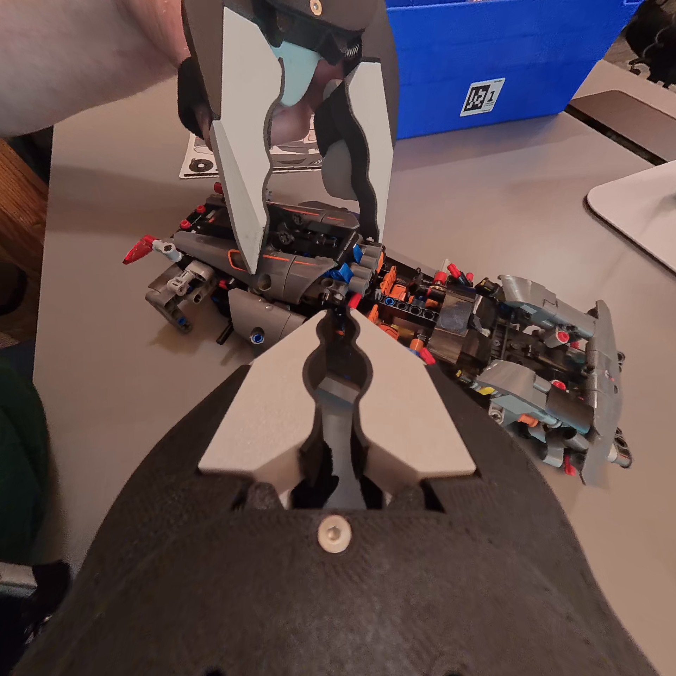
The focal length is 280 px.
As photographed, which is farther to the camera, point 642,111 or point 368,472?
point 642,111

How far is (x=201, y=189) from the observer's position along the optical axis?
274mm

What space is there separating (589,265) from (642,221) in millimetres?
81

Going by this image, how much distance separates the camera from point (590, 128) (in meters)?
0.336

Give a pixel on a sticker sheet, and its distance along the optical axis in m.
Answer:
[199, 161], 0.297 m

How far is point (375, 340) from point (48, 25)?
0.902 ft

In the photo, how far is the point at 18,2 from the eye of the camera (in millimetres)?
164

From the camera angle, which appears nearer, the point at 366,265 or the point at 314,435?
the point at 314,435

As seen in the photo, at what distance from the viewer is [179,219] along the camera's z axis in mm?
253

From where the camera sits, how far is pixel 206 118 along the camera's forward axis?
0.132 metres

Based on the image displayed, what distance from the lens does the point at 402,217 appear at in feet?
0.846

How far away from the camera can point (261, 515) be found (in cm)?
5.2

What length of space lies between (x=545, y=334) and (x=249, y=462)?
0.574 ft

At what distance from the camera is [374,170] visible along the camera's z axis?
0.162 meters

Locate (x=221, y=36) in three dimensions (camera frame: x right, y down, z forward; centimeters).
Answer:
(-4.6, -12.1, 11.3)

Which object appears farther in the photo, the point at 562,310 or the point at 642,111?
the point at 642,111

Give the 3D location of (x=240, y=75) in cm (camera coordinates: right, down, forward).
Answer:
(-4.1, -11.0, 11.9)

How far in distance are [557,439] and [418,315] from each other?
0.302 feet

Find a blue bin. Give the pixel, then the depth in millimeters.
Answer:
(512, 55), 275 millimeters
